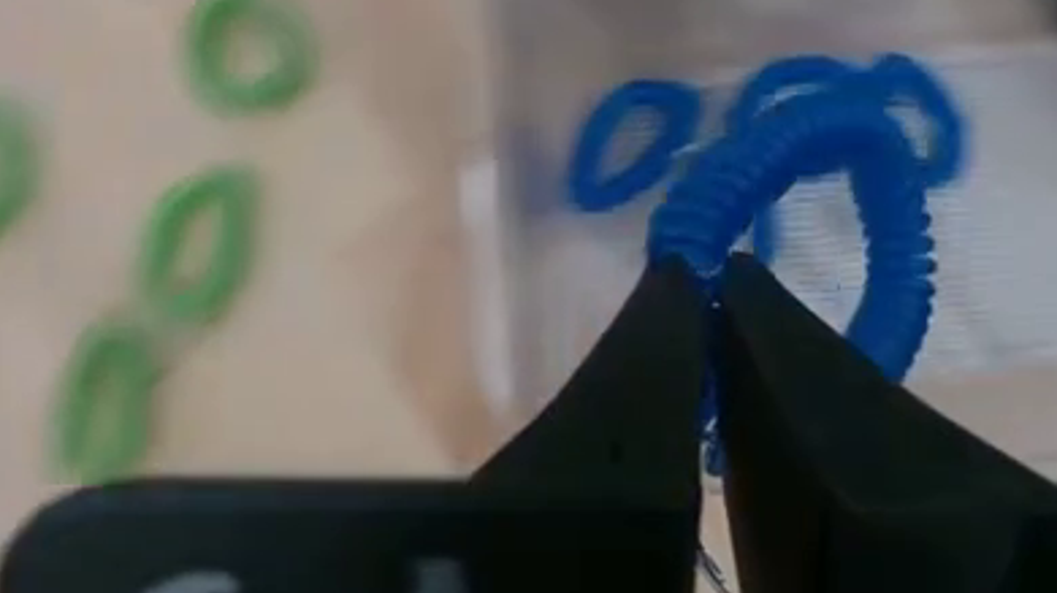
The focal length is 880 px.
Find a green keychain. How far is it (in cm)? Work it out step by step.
Position in the image: (223, 193)
Opposite edges: (186, 323), (205, 175)
Apparent span = √((205 − 186)² + (323 − 175)²) = 149 px
True span ≈ 5.6 cm
Depth = focal length × true span / apparent span = 880 × 5.6 / 149 = 33.1 cm
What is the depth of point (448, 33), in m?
0.353
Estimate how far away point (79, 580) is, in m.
0.036
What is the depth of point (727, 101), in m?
0.339
